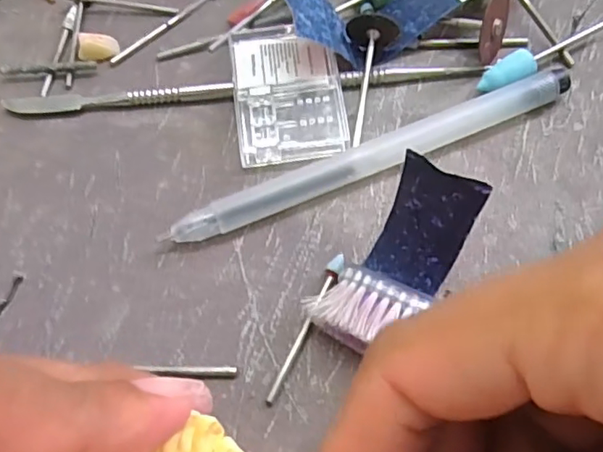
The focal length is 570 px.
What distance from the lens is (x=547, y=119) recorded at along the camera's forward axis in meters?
0.177

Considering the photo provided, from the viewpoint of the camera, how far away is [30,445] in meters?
0.068

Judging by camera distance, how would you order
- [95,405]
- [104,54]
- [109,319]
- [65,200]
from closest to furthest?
[95,405] → [109,319] → [65,200] → [104,54]

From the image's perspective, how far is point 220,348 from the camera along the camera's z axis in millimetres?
146

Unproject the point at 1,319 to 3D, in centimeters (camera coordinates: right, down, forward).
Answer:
(-7.9, 2.5, 15.2)

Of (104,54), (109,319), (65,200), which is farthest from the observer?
(104,54)

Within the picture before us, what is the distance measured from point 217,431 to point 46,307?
2.83 inches

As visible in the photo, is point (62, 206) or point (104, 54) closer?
point (62, 206)

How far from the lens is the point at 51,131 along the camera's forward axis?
18.2 centimetres

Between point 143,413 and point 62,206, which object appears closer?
point 143,413

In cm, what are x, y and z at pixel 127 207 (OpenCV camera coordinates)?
(-5.1, -0.5, 16.7)

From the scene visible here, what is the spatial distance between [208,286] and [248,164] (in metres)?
0.040

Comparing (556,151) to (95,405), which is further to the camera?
(556,151)

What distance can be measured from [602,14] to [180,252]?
16.2cm

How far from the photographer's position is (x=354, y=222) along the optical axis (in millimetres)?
162

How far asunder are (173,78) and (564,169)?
0.126 meters

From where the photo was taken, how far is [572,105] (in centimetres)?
17.9

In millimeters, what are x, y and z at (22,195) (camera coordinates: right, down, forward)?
(-83, -9, 171)

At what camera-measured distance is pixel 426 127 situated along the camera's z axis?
168 mm

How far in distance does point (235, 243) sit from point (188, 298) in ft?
0.066

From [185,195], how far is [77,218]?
0.032m

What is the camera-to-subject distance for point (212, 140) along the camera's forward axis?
0.583ft

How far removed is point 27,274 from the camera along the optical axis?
157 millimetres
